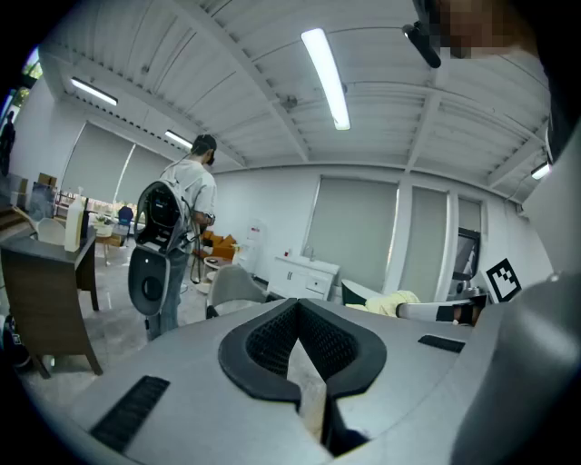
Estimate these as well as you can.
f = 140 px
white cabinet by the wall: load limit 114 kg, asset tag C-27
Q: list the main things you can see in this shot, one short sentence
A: There's a gripper, a person wearing a backpack-like device, a desk with a bottle, chairs, a white cabinet, window blinds, ceiling lights and a black and white marker.
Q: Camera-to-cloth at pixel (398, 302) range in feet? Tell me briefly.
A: 0.6 ft, roughly.
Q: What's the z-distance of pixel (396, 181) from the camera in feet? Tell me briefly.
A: Close to 6.9 ft.
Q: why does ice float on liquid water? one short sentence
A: Ice is less dense than liquid water because water expands as it freezes.
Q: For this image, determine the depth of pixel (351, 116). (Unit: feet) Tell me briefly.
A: Depth: 4.9 ft.
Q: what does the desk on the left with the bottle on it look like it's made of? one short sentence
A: It looks like it's made of dark wood or a wood-look laminate.
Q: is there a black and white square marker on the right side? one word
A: Yes
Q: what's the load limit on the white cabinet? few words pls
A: 114 kg
